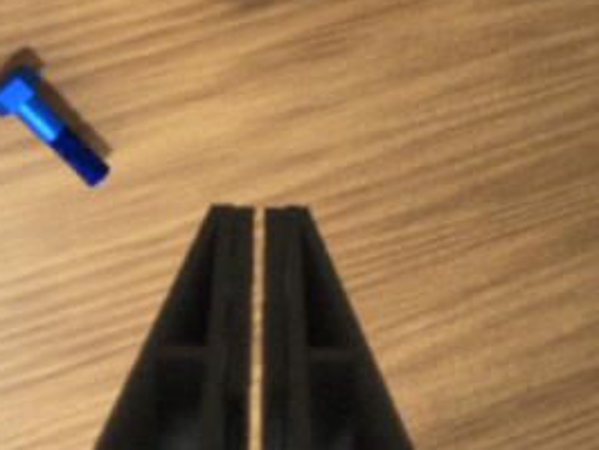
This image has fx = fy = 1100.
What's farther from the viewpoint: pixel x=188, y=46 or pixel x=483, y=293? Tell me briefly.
Of pixel x=188, y=46 and pixel x=483, y=293, the more distant from the viewpoint is pixel x=483, y=293.
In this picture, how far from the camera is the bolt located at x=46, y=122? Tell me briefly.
The depth of the bolt located at x=46, y=122 is 17.3 cm.
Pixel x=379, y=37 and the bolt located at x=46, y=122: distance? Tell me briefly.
The straight-line distance between pixel x=379, y=37 and the bolt located at x=46, y=122 is 6.1 cm.
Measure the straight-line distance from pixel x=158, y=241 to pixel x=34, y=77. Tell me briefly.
The straight-line distance between pixel x=158, y=241 and pixel x=34, y=77 is 3.7 cm.
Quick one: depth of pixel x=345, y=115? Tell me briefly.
In camera coordinates, pixel x=345, y=115 has a depth of 19.6 cm.
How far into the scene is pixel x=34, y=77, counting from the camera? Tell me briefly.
Pixel x=34, y=77 is at a depth of 17.2 cm.
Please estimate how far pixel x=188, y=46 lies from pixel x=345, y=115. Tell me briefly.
A string stretched from pixel x=188, y=46 to pixel x=345, y=115 would measure 3.2 cm.
